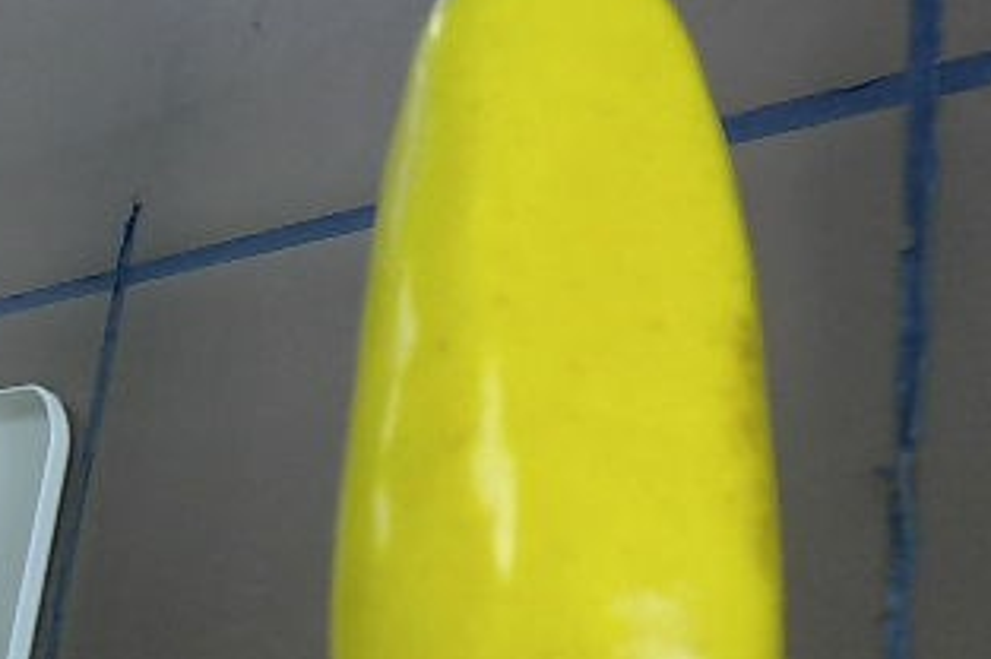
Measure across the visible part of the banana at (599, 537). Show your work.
True span ≈ 3.7 cm
Endpoints: (340, 537), (777, 537)
Span in pixels = 777 − 340 = 437 px
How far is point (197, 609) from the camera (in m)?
0.58
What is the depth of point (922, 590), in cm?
36.4
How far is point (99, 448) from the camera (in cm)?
66.9
